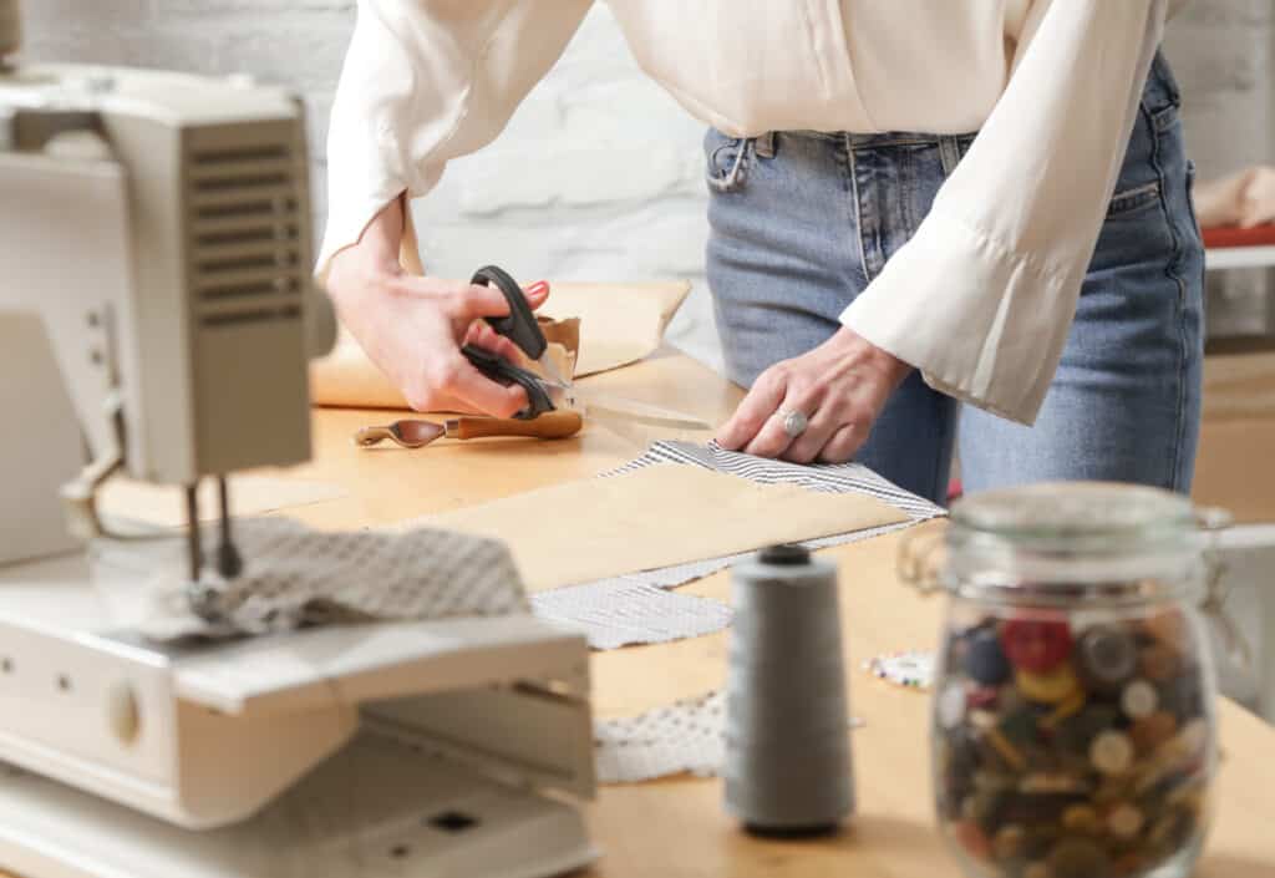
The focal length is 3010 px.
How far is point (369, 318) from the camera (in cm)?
211.1
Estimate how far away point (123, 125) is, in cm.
128.1
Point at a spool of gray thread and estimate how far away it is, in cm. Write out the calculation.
Pixel: (786, 698)
Edges: (783, 547), (791, 835)
Apparent size = √((791 − 783)² + (835 − 547)²) = 288 px
True size ≈ 12.4 cm
Distance from the camera = focal length × true size / apparent size = 3010 × 12.4 / 288 = 129.6 cm
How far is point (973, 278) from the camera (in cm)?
196.4
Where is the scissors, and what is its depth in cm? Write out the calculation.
Pixel: (549, 377)
Edges: (471, 280), (705, 429)
Apparent size = √((705 − 471)² + (429 − 280)²) = 277 px
True size ≈ 18.9 cm
Distance from the camera = focal length × true size / apparent size = 3010 × 18.9 / 277 = 205.4 cm
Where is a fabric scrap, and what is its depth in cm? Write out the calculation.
Pixel: (306, 578)
Edges: (100, 585), (517, 574)
Apparent size = √((517 − 100)² + (585 − 574)²) = 417 px
True size ≈ 18.2 cm
Distance from the camera = focal length × true size / apparent size = 3010 × 18.2 / 417 = 131.4 cm
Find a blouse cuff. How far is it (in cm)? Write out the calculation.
Pixel: (971, 318)
Edges: (880, 274), (1061, 356)
Apparent size = √((1061 − 880)² + (356 − 274)²) = 199 px
True size ≈ 13.0 cm
Distance from the camera = focal length × true size / apparent size = 3010 × 13.0 / 199 = 196.6 cm
